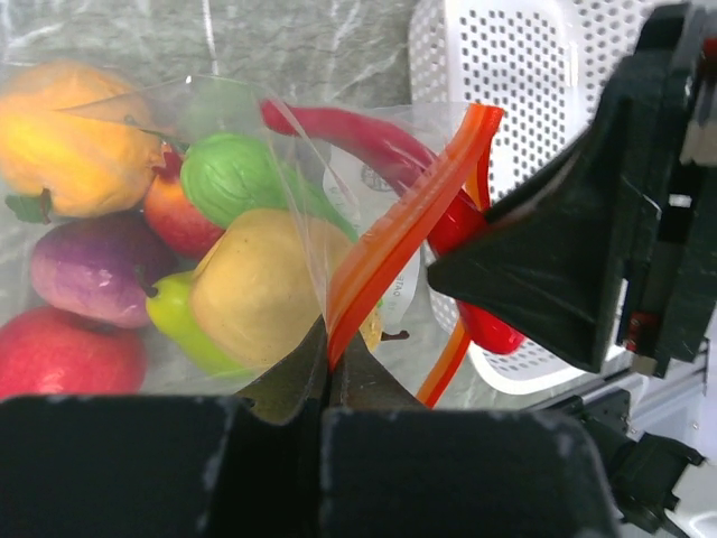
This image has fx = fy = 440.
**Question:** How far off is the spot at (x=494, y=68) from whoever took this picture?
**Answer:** 15.2 in

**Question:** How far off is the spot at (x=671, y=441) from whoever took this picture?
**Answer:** 17.0 in

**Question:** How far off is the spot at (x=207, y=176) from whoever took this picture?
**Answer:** 8.3 in

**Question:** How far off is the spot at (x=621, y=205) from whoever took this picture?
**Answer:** 4.4 in

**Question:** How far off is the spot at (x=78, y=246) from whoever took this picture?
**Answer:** 8.9 in

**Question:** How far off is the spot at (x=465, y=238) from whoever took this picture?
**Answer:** 7.1 in

